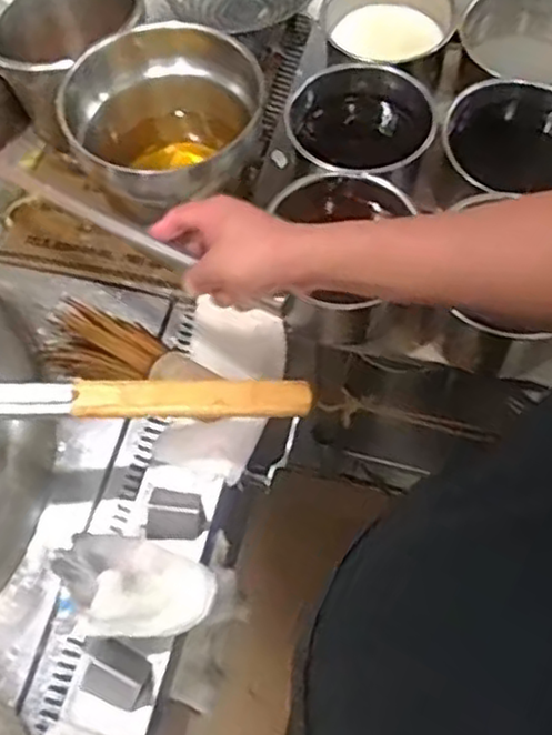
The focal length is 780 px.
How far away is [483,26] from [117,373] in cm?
64.4

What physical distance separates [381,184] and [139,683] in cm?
56.7

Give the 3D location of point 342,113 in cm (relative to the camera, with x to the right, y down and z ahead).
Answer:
(8.5, -32.5, 95.9)

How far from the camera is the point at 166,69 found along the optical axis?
91.2 cm

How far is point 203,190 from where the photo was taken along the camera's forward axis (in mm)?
887

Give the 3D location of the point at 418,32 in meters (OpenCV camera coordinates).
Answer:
(0.197, -0.466, 1.035)

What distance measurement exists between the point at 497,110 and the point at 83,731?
80.1 cm

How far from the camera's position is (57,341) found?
3.159 feet

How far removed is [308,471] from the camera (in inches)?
62.15

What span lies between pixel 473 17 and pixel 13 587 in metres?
0.891

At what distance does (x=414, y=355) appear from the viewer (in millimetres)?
893

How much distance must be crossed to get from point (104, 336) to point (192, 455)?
7.22 inches

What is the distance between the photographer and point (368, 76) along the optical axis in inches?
36.99

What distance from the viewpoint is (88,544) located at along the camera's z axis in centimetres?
80.5

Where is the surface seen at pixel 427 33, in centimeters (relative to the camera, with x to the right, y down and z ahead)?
(20.9, -46.4, 103.4)

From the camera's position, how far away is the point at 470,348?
34.27 inches

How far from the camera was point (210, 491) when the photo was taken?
0.841 meters

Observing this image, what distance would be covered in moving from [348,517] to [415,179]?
30.93 inches

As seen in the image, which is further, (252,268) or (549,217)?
(252,268)
